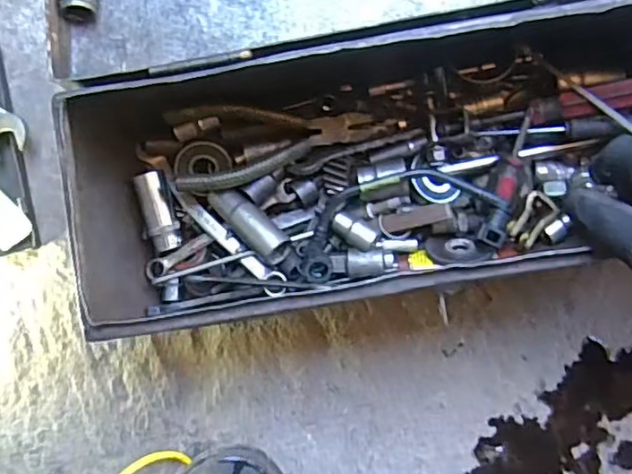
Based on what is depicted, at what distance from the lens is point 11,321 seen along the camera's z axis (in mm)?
541

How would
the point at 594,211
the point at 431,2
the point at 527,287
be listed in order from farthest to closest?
the point at 527,287
the point at 431,2
the point at 594,211

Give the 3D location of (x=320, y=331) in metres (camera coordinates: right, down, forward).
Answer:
(0.006, 0.077, 0.512)

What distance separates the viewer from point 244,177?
45.6cm

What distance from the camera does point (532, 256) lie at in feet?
1.128

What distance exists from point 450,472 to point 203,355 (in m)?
0.228

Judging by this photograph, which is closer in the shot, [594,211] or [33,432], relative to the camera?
[594,211]

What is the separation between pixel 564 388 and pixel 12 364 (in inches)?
18.43

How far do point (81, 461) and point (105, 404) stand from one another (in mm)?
49

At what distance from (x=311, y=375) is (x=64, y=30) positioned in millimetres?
328

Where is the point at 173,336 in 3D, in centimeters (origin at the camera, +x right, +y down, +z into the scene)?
(-12.1, 8.2, 53.1)

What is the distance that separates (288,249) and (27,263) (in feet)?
0.800

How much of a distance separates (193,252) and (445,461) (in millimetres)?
268

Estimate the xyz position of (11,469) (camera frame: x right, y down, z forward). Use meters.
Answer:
(-0.254, 0.190, 0.543)

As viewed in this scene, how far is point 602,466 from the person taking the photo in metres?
0.498

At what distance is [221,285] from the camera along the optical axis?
486 mm

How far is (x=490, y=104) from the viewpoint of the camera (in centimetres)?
45.7

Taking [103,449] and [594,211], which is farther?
[103,449]

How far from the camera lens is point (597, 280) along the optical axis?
0.488 metres

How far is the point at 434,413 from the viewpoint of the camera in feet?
1.661

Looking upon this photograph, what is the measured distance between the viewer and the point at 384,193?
456 mm

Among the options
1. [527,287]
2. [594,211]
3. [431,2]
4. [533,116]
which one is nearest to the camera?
[594,211]

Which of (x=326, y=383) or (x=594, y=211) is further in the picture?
(x=326, y=383)
